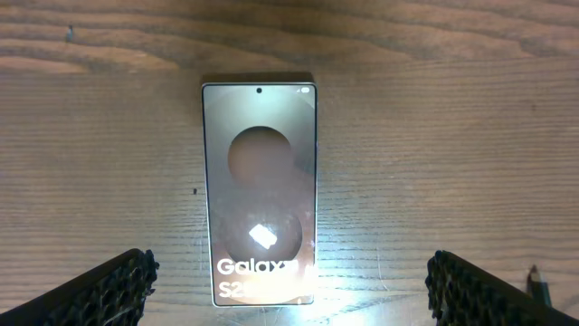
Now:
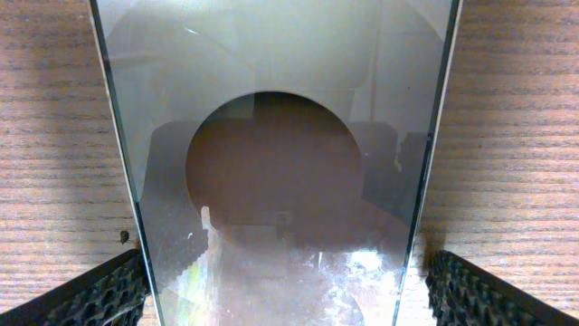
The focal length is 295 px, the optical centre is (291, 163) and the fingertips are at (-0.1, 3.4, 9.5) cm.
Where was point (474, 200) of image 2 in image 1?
[334, 168]
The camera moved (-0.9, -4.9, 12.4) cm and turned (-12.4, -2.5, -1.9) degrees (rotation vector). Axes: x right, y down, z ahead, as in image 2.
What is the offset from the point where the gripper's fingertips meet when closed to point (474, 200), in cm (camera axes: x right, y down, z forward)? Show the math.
In image 1: (334, 168)
Lens distortion: small
With the camera's turn undone = (334, 168) rotated by (12.4, 2.5, 1.9) degrees = (349, 105)
Disparity in x = 349 - 474 = -125 px
Pixels from centre = 349 - 291 = 58 px
Depth = (focal length · move right - pixels from centre · move ahead) / disparity = (295 · (-0.9) - 58 · 12.4) / (-125) = (-265.5 - 719.2) / (-125) = -984.7 / (-125) = 7.9 cm
Right of the camera = (x - centre x) · depth / focal length = (474 - 291) · 7.9 / 295 = 4.9 cm
Down from the camera = (y - centre y) · depth / focal length = (200 - 163) · 7.9 / 295 = 1.0 cm
From the fingertips = (right, down, depth) - fingertips = (4.9, 1.0, 7.9) - (-0.1, 3.4, 9.5) = (5.0, -2.4, -1.6) cm
Would closing now pinch that exact spot? no
